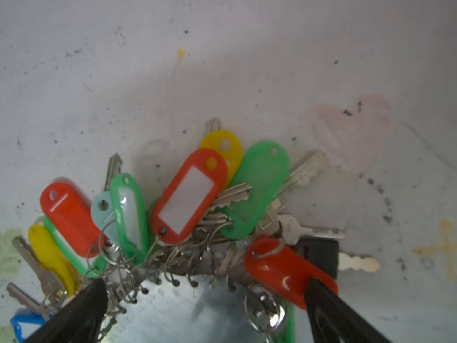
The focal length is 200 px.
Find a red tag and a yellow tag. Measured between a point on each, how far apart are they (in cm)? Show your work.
Red tag: at (197, 183), depth ≈ 9.6 cm
Yellow tag: at (221, 141), depth ≈ 10.0 cm
Difference in the image plane ≈ 2.3 cm
Depth difference = 10.0 − 9.6 = 0.4 cm
Straight-line distance = √(difference in the image plane² + depth difference²) = √(2.3² + 0.4²) = 2.3 cm
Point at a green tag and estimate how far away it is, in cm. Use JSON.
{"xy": [126, 196], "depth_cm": 10.0}
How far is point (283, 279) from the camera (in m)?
0.09
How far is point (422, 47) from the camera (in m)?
0.08
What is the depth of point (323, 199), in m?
0.10
